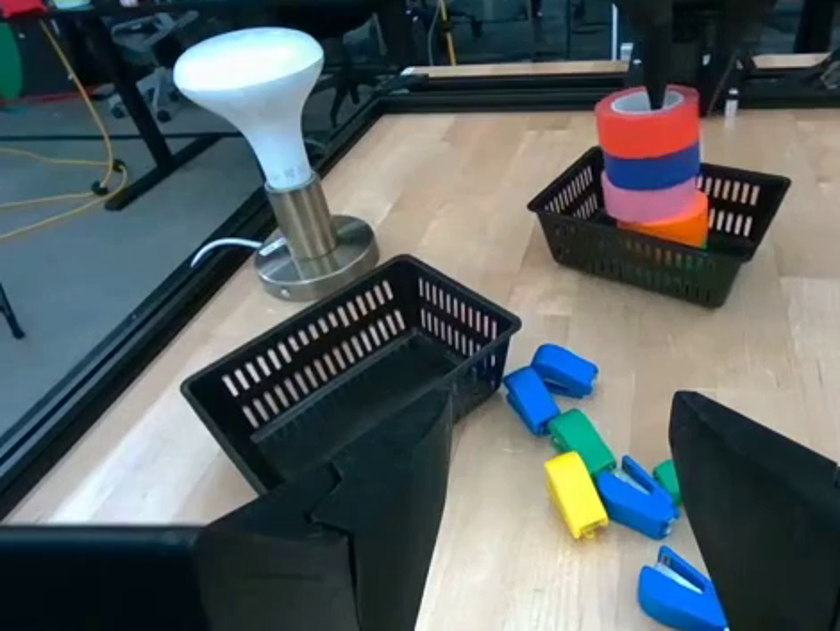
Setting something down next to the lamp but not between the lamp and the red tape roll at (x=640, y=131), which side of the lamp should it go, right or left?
Left.
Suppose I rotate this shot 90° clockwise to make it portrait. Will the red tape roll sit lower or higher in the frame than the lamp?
Lower.
